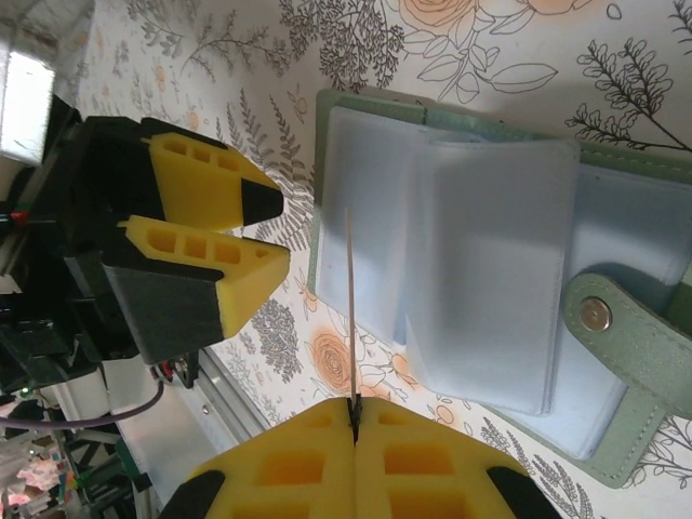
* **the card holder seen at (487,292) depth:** 0.137 m.
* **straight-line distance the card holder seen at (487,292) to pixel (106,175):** 0.162 m.
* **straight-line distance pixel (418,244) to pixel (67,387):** 0.921 m.
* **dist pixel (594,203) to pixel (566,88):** 0.035 m.
